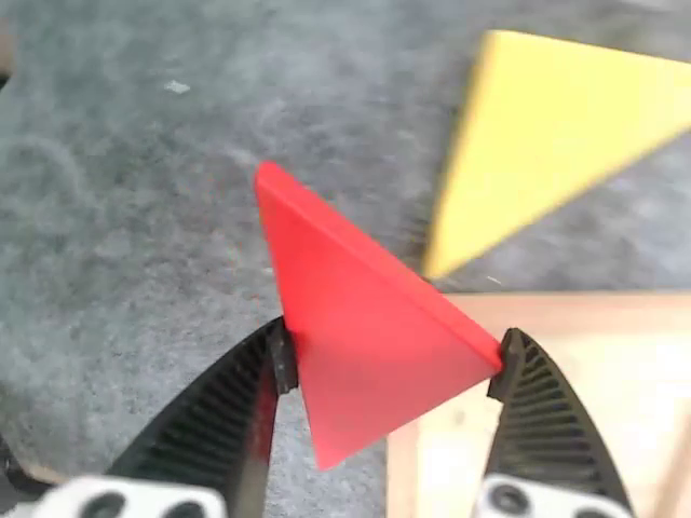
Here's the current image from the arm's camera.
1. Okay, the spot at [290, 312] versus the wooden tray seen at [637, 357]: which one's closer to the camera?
The spot at [290, 312], I think.
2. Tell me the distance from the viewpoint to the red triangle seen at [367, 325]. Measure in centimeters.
It's about 11.3 centimeters away.
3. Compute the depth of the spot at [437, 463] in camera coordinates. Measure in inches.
7.6 inches.
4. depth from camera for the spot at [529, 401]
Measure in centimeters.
Depth: 9.8 centimeters.
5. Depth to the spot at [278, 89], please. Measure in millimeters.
Around 132 millimeters.
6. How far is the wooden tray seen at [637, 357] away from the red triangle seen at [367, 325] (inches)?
My estimate is 4.5 inches.
